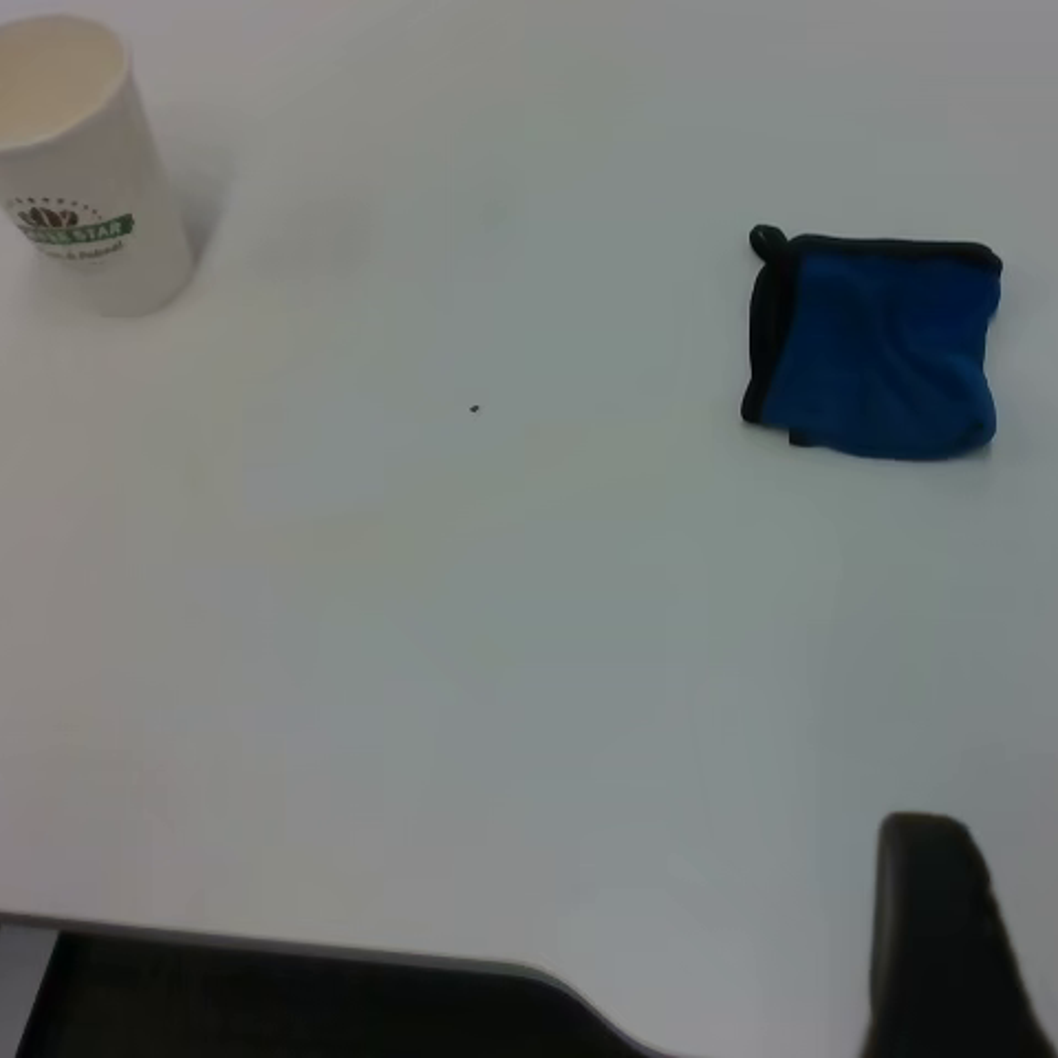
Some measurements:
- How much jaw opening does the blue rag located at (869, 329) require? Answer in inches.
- About 4.0 inches across.
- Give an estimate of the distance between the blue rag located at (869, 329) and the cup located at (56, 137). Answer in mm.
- Around 339 millimeters.
